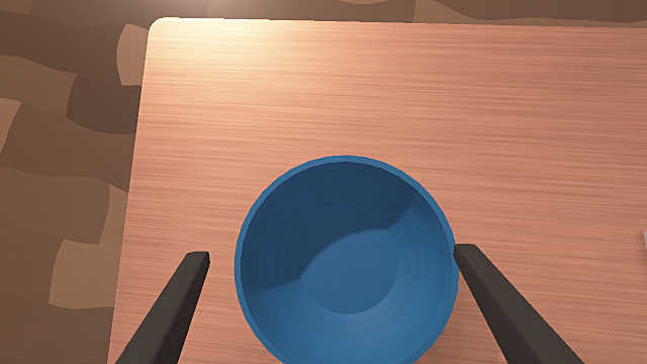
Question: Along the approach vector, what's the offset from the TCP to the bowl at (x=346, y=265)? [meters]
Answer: 0.062m

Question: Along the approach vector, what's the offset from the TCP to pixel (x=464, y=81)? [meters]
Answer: 0.103m

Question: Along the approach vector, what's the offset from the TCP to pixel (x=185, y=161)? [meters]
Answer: 0.103m

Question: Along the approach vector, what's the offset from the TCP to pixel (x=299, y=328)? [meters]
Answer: 0.042m

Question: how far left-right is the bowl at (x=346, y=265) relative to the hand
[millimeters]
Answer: right 11mm

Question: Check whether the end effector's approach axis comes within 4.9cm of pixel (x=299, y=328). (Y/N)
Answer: N

